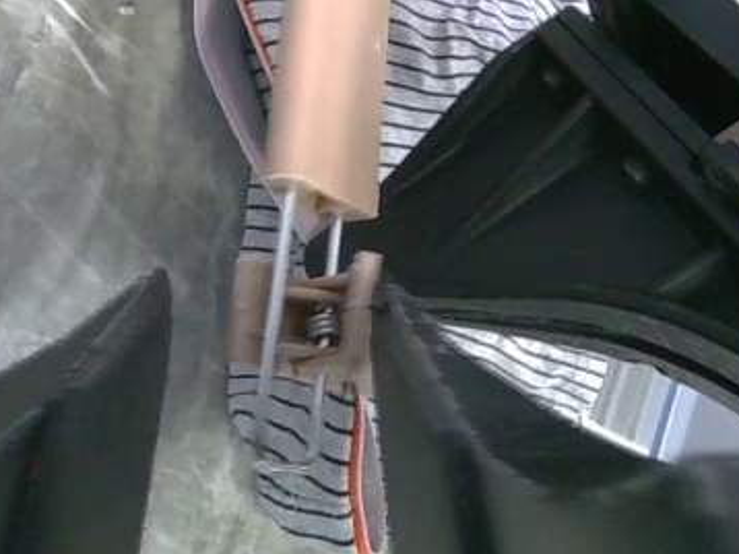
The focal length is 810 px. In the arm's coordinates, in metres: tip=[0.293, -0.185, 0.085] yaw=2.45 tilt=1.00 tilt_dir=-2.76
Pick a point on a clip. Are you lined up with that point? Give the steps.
Clip: at (312, 321)
Spot straight below the gripper: (224, 285)
Offset right in the picture ≈ 0.018 m
Offset up in the picture ≈ -0.008 m
Picture right, in the arm's axes = (cos(yaw), sin(yaw)) = (cos(2.45), sin(2.45)) = (-0.770, 0.638)
Picture up, in the arm's axes = (-sin(yaw), cos(yaw)) = (-0.638, -0.770)
Move = offset right × picture right + offset up × picture up = 0.018 × (-0.770, 0.638) + (-0.008) × (-0.638, -0.770) = (-0.009, 0.018) m
Target = tip + move = (0.293, -0.185) + (-0.009, 0.018) = (0.284, -0.167) m
Distance to move = √((-0.009)² + 0.018²) = 0.02012 m
Lined up (within 0.02 m)? 0.02012 ≥ 0.02, so no
